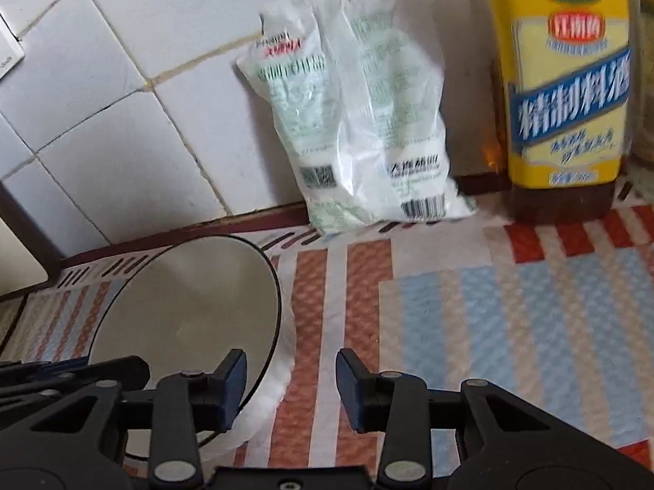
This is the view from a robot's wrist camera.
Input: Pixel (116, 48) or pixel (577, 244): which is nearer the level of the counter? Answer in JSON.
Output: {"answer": "pixel (577, 244)"}
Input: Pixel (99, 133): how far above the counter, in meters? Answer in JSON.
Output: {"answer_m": 0.111}
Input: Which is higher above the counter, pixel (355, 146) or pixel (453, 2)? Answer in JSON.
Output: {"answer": "pixel (453, 2)"}
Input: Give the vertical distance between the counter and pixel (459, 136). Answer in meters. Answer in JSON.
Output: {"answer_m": 0.034}
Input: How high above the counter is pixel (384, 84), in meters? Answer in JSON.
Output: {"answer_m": 0.087}
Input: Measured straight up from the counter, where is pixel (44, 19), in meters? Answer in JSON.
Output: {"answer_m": 0.218}
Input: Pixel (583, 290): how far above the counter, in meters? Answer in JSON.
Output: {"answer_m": 0.000}
